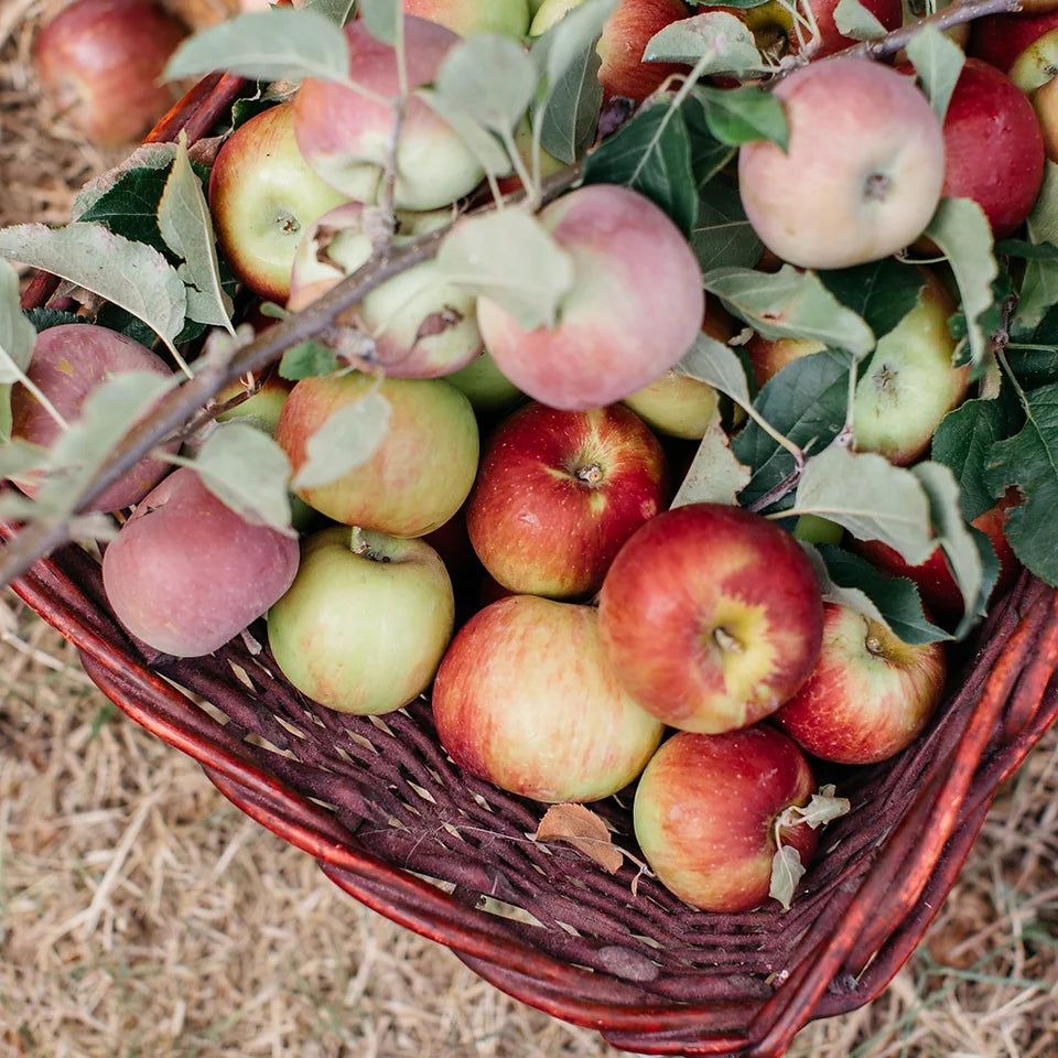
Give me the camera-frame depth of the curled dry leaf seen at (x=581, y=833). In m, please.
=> ~0.548m
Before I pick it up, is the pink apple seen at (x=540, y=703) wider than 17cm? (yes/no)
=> no
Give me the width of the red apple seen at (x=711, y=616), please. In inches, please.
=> ~2.8in
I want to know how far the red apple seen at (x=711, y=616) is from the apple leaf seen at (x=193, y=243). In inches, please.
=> ~8.6in
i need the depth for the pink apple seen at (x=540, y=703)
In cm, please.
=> ~53.0cm
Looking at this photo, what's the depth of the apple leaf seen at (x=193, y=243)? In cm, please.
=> ~53.9cm
